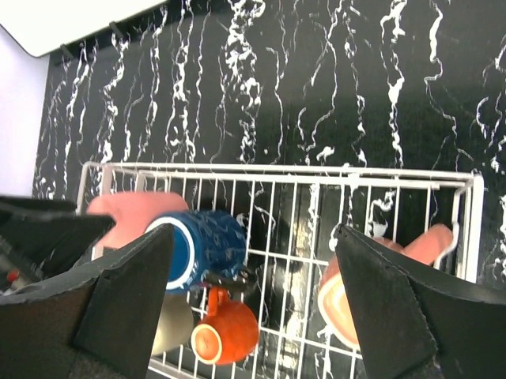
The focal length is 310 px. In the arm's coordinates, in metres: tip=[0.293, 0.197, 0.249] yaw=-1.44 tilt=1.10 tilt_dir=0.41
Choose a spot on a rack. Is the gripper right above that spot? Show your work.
Rack: at (290, 207)
Where the gripper would land: (353, 236)
Offset right in the picture: about -0.076 m
Offset up in the picture: about 0.039 m
Picture right, in the arm's axes = (cos(yaw), sin(yaw)) = (cos(-1.44), sin(-1.44)) = (0.130, -0.991)
Picture up, in the arm's axes = (-sin(yaw), cos(yaw)) = (0.991, 0.130)
Move = offset right * picture right + offset up * picture up = -0.076 * (0.130, -0.991) + 0.039 * (0.991, 0.130) = (0.029, 0.080) m
Goal = tip + move = (0.293, 0.197) + (0.029, 0.080) = (0.322, 0.277) m
Distance to move = sqrt(0.029^2 + 0.080^2) = 0.085 m
Lined up (within 0.02 m)? 0.085 >= 0.02, so no
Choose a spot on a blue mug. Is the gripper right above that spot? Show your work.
Blue mug: at (209, 238)
Where the gripper would land: (353, 236)
Offset right in the picture: about -0.118 m
Offset up in the picture: about -0.001 m
Picture right, in the arm's axes = (cos(yaw), sin(yaw)) = (cos(-1.44), sin(-1.44)) = (0.130, -0.991)
Picture up, in the arm's axes = (-sin(yaw), cos(yaw)) = (0.991, 0.130)
Move = offset right * picture right + offset up * picture up = -0.118 * (0.130, -0.991) + (-0.001) * (0.991, 0.130) = (-0.016, 0.117) m
Goal = tip + move = (0.293, 0.197) + (-0.016, 0.117) = (0.277, 0.314) m
Distance to move = sqrt((-0.016)^2 + 0.117^2) = 0.118 m
Lined up (within 0.02 m)? 0.118 >= 0.02, so no
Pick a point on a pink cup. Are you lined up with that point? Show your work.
Pink cup: at (134, 209)
Where the gripper would land: (353, 236)
Offset right in the picture: about -0.202 m
Offset up in the picture: about 0.033 m
Picture right, in the arm's axes = (cos(yaw), sin(yaw)) = (cos(-1.44), sin(-1.44)) = (0.130, -0.991)
Picture up, in the arm's axes = (-sin(yaw), cos(yaw)) = (0.991, 0.130)
Move = offset right * picture right + offset up * picture up = -0.202 * (0.130, -0.991) + 0.033 * (0.991, 0.130) = (0.006, 0.204) m
Goal = tip + move = (0.293, 0.197) + (0.006, 0.204) = (0.299, 0.401) m
Distance to move = sqrt(0.006^2 + 0.204^2) = 0.204 m
Lined up (within 0.02 m)? 0.204 >= 0.02, so no
